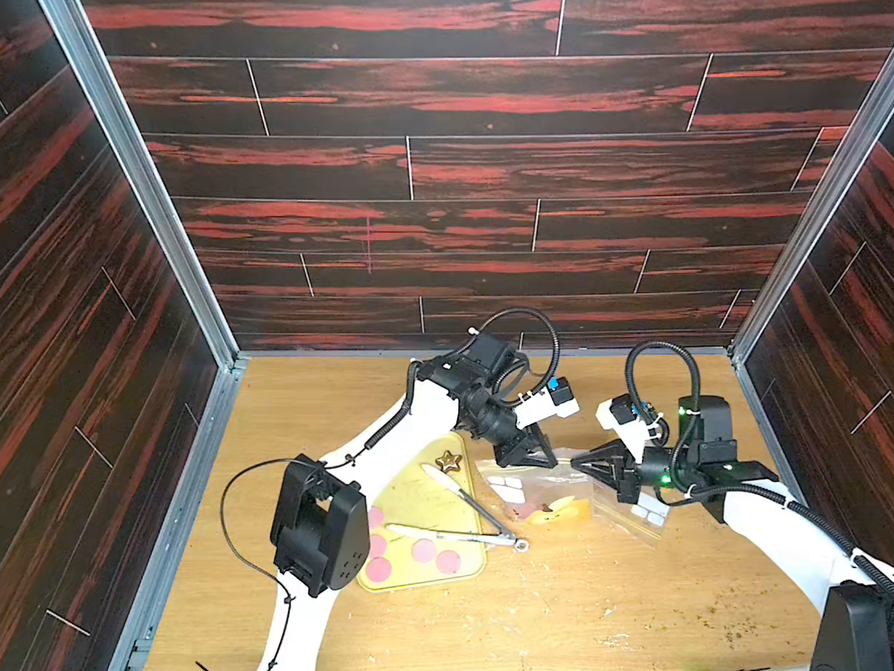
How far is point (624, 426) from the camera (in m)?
0.722
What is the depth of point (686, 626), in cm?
84.6
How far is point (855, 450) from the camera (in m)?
0.893
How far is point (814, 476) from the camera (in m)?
1.004
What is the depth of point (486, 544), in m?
0.915
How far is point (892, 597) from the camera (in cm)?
45.3
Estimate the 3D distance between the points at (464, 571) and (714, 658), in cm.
40.7
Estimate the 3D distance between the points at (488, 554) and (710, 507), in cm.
38.8
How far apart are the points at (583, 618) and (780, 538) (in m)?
0.397
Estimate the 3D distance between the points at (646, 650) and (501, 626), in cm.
22.4
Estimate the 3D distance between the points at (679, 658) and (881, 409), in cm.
49.8
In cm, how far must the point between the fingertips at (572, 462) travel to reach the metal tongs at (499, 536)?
19.6
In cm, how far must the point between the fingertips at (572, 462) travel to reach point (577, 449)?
3.0
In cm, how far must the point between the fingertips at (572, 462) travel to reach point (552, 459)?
3.5
